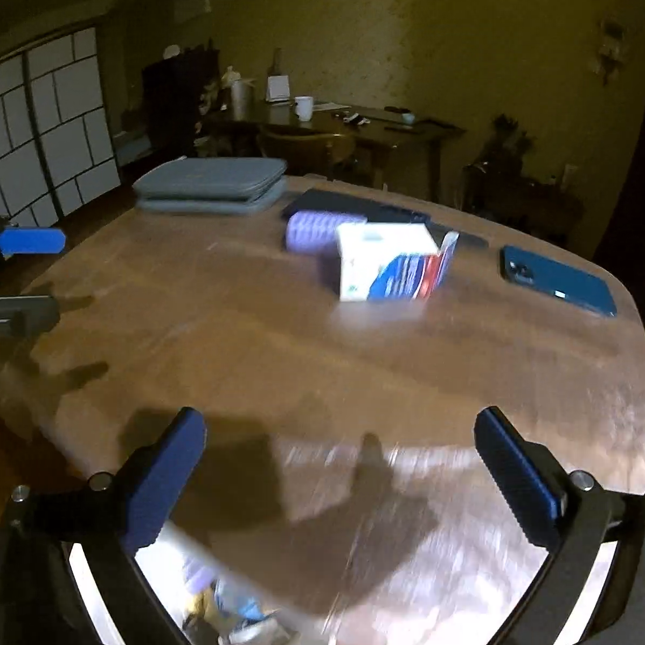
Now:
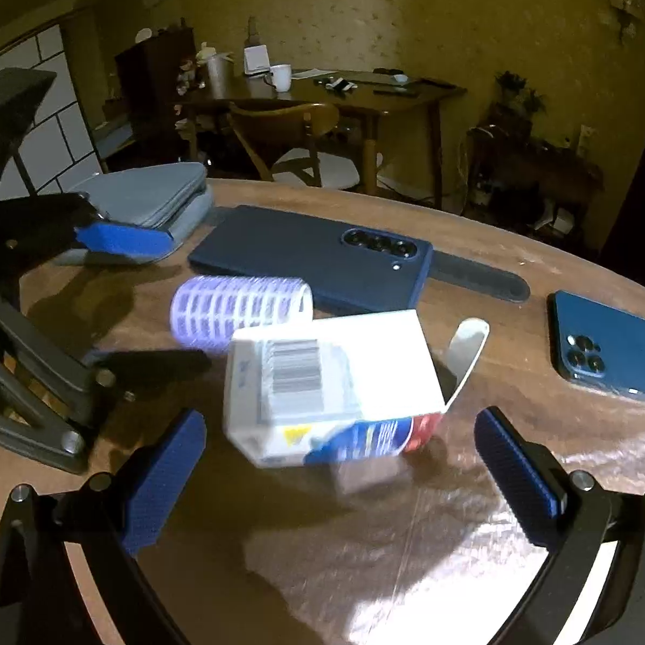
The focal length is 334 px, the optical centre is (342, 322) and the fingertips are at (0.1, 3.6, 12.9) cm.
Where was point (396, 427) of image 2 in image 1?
[417, 263]
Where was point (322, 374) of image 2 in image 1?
[383, 238]
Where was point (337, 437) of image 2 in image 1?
[390, 265]
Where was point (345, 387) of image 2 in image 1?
[394, 242]
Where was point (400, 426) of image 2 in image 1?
[419, 264]
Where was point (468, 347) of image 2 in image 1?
[448, 243]
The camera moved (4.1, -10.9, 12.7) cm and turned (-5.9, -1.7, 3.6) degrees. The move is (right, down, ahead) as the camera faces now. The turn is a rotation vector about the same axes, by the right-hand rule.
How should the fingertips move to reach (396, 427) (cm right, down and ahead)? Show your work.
Match in image 1: (417, 263)
Lens distortion: small
Without the rotation = (417, 263) rotated by (5.9, 1.7, -3.6) degrees = (424, 221)
Parallax in y = 221 − 427 = -206 px
Pixels from centre = 221 − 322 = -101 px
Depth = (focal length × move down − pixels from centre × move ahead) / parallax = (334 × (-10.9) − (-101) × 12.7) / (-206) = (-3640.6 − (-1282.7)) / (-206) = -2357.9 / (-206) = 11.4 cm
Right of the camera ≈ 2.0 cm
Down from the camera ≈ 3.8 cm
Offset = (right, down, depth) − fingertips = (2.0, 3.8, 11.4) − (0.1, 3.6, 12.9) = (1.9, 0.2, -1.5) cm
Between the fingers? yes
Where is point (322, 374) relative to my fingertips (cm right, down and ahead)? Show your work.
Match in image 1: (383, 238)
Lens distortion: small
Without the rotation = (383, 238) rotated by (5.9, 1.7, -3.6) degrees = (388, 197)
Parallax in y = 197 − 374 = -177 px
Pixels from centre = 197 − 322 = -125 px
Depth = (focal length × move down − pixels from centre × move ahead) / parallax = (334 × (-10.9) − (-125) × 12.7) / (-177) = (-3640.6 − (-1587.5)) / (-177) = -2053.1 / (-177) = 11.6 cm
Right of the camera = (x − centre x) × depth / focal length = (322 − 342) × 11.6 / 334 = -0.7 cm
Down from the camera = (y − centre y) × depth / focal length = (374 − 322) × 11.6 / 334 = 1.8 cm
Offset = (right, down, depth) − fingertips = (-0.7, 1.8, 11.6) − (0.1, 3.6, 12.9) = (-0.8, -1.8, -1.3) cm
Between the fingers? no
